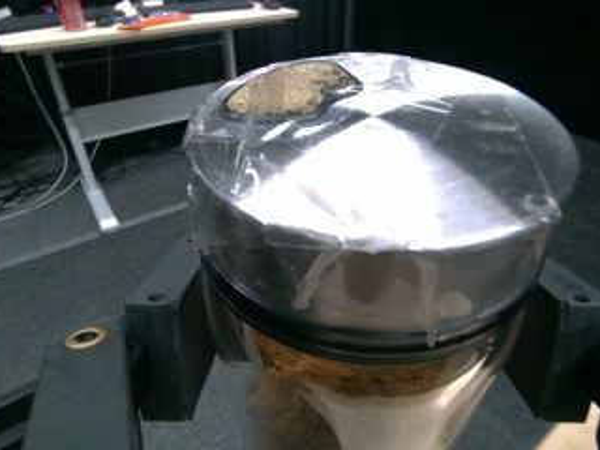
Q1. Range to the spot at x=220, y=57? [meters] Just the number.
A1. 1.86

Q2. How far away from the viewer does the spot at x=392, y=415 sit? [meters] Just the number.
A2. 0.07

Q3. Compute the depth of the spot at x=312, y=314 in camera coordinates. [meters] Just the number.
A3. 0.06

